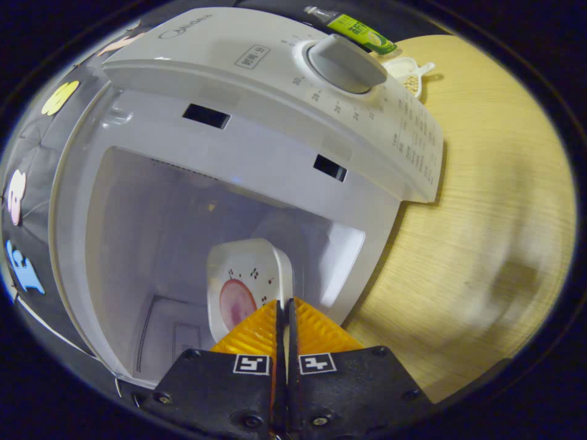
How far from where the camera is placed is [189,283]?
1.099 ft

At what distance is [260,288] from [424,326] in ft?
0.48

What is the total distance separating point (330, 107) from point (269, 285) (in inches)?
5.84

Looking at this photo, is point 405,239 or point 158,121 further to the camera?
point 405,239

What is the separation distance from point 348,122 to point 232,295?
0.705 feet

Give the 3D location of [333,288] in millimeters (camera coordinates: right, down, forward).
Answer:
(32, 60, 142)

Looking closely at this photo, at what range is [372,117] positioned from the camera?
0.08 meters

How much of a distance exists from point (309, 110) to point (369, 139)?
3.3 centimetres

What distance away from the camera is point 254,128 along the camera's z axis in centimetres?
8.5

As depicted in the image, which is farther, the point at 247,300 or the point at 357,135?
the point at 247,300

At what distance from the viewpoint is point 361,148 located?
3.47 inches

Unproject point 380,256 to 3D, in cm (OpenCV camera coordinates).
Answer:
(8.0, 3.7, 16.2)

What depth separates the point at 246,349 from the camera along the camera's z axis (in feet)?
0.24

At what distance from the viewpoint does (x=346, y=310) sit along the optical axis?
0.15m

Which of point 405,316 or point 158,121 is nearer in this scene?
point 158,121

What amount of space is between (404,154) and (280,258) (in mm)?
124

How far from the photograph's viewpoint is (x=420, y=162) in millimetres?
102

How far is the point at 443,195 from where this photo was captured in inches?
4.91

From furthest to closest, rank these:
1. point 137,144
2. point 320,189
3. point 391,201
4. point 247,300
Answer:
point 247,300 > point 391,201 > point 320,189 > point 137,144

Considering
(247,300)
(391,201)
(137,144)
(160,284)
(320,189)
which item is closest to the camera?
(137,144)

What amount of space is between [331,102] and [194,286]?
1.349ft

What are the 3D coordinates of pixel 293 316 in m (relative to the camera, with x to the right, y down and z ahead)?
(0.001, 0.070, 0.110)

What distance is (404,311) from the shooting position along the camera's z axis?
0.12 metres
